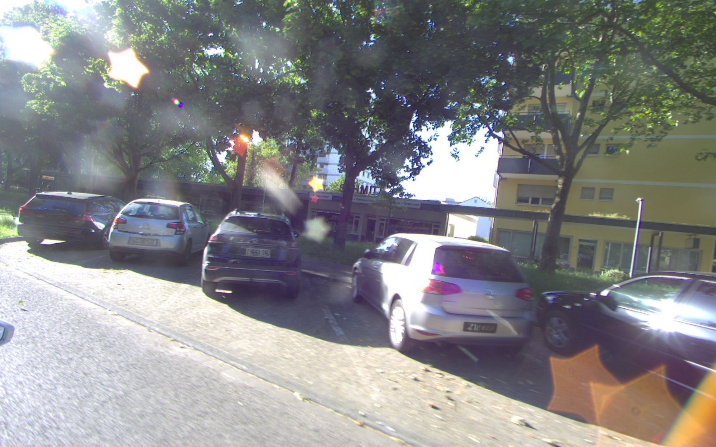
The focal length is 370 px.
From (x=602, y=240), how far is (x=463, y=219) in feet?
33.4

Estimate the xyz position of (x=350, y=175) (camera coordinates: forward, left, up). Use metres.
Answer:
(14.95, 0.37, 2.28)

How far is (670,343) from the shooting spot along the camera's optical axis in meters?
3.79

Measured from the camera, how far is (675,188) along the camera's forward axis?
22.0 m

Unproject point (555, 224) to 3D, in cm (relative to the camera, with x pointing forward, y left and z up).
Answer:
(1680, -894, 40)

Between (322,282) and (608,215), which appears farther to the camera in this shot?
(608,215)

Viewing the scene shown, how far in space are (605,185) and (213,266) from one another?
84.3ft

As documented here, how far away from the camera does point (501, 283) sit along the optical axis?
14.3ft

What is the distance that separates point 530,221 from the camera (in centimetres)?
2380

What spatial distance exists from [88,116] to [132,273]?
15940 millimetres

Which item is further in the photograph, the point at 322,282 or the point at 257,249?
the point at 322,282

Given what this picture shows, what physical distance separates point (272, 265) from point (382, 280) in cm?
195

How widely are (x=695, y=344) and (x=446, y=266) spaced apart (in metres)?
2.47

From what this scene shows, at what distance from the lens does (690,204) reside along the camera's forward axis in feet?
71.2

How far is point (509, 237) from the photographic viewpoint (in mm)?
26631

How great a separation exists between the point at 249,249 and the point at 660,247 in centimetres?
2176

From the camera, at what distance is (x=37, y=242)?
9.77 m

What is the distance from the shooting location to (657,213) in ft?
73.5

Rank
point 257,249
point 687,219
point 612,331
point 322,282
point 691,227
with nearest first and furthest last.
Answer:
1. point 612,331
2. point 257,249
3. point 322,282
4. point 691,227
5. point 687,219

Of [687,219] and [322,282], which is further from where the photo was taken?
[687,219]

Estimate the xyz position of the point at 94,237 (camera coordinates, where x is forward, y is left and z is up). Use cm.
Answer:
(962, 694, -11)

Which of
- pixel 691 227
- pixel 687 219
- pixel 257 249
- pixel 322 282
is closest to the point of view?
pixel 257 249

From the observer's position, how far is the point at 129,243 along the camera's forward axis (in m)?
8.36
